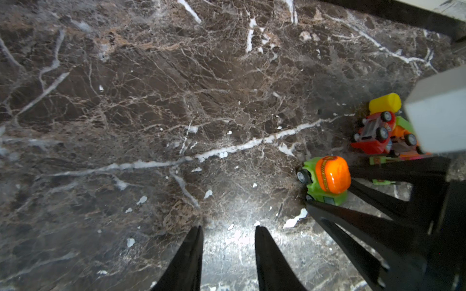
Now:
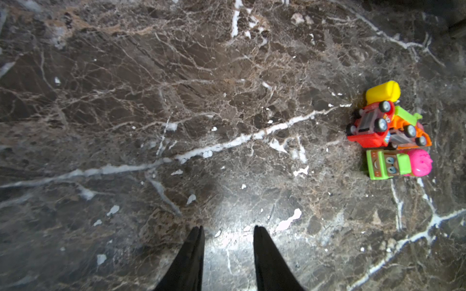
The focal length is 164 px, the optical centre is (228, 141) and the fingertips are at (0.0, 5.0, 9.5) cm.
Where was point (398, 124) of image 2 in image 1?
[399, 133]
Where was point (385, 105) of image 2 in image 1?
[386, 115]
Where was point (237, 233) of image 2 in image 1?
[248, 228]
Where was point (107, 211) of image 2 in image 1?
[137, 200]
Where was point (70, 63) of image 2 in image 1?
[111, 74]
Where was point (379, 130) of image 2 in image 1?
[381, 138]
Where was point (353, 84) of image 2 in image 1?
[356, 95]
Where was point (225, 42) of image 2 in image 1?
[241, 56]
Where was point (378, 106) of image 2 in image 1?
[380, 116]
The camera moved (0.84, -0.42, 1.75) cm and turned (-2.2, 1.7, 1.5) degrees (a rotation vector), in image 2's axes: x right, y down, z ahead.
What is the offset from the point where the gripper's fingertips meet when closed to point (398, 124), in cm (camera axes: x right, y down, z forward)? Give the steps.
In image 1: (399, 133)
Lens distortion: small
Without the rotation = (399, 133) rotated by (2.2, -1.7, -1.5) degrees = (389, 123)
Disparity in x = 389 − 398 = -9 px, too small to triangulate
Depth ≈ 17.1 cm
Right of the camera ≈ 17.8 cm
Down from the camera ≈ -1.6 cm
From the fingertips = (right, down, depth) − fingertips = (17.8, -1.6, 17.1) − (0.0, 5.0, 9.5) = (17.8, -6.6, 7.6) cm
If I closed now, would that point be between the fingertips? no
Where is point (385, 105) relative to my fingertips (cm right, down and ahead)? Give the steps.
In image 1: (386, 115)
Lens distortion: small
Without the rotation = (386, 115) rotated by (2.2, -1.7, -1.5) degrees = (377, 105)
Disparity in x = 377 − 385 = -8 px, too small to triangulate
Depth ≈ 16.3 cm
Right of the camera ≈ 15.6 cm
Down from the camera ≈ -3.4 cm
From the fingertips = (right, down, depth) − fingertips = (15.6, -3.4, 16.3) − (0.0, 5.0, 9.5) = (15.6, -8.4, 6.8) cm
If I closed now, would that point be between the fingertips? no
